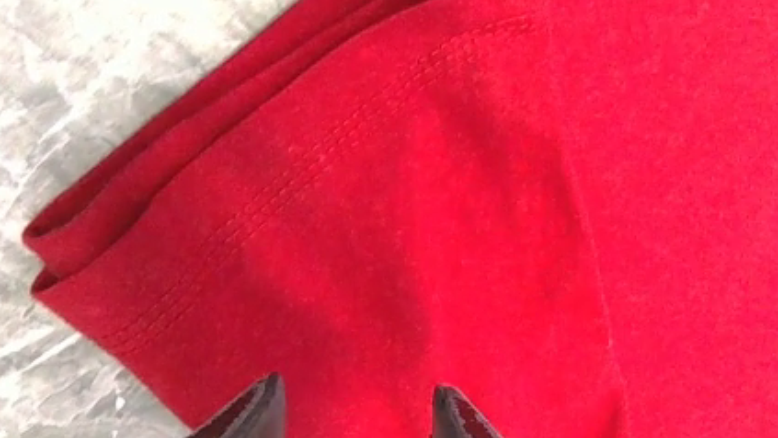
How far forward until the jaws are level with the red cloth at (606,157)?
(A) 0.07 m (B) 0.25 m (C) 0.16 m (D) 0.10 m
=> D
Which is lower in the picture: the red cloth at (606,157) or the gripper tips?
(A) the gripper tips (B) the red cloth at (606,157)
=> A
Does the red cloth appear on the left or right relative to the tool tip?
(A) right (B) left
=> A
